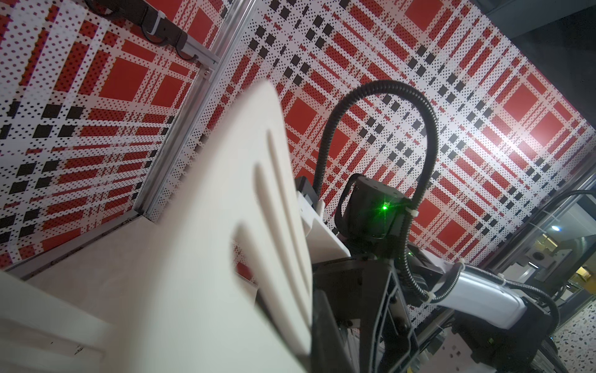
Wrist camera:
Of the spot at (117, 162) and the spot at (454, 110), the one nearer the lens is the spot at (117, 162).
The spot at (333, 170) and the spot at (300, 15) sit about 39 cm from each other.
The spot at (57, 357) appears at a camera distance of 31 cm.
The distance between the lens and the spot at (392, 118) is 59 cm.
